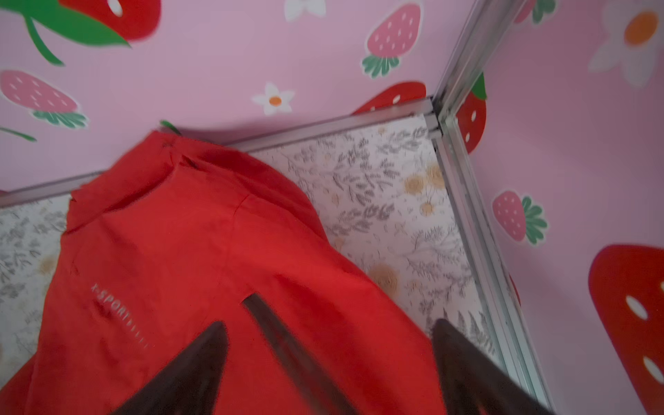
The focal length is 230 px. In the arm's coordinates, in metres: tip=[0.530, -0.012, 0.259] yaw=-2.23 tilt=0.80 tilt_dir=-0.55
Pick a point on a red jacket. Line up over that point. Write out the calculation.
Red jacket: pixel (169, 215)
Going straight down, the gripper lands at: (347, 306)
Error right in the picture ~ -0.225 m
Error up in the picture ~ 0.103 m
Picture right, in the arm's axes = (cos(yaw), sin(yaw)) = (cos(-2.23), sin(-2.23)) = (-0.612, -0.790)
Picture up, in the arm's axes = (-sin(yaw), cos(yaw)) = (0.790, -0.612)
Move = error right * picture right + error up * picture up = -0.225 * (-0.612, -0.790) + 0.103 * (0.790, -0.612) = (0.219, 0.115) m
Goal = tip + move = (0.530, -0.012) + (0.219, 0.115) = (0.749, 0.103) m
Distance to move = sqrt(0.219**2 + 0.115**2) = 0.247 m
Lined up before the move (within 0.02 m)? 0.247 >= 0.02, so no
